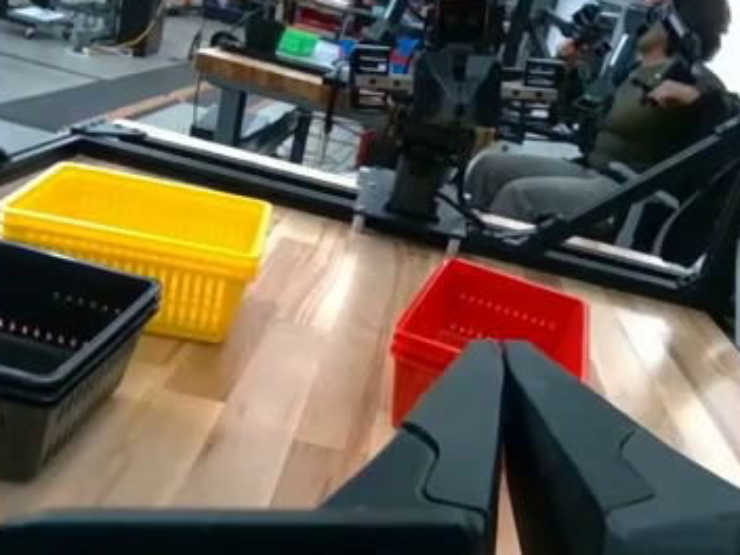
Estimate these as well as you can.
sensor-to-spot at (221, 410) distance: 41 cm
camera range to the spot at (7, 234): 42 cm
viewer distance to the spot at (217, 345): 47 cm
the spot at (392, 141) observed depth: 76 cm
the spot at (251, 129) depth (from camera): 226 cm
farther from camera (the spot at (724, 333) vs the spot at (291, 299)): the spot at (724, 333)
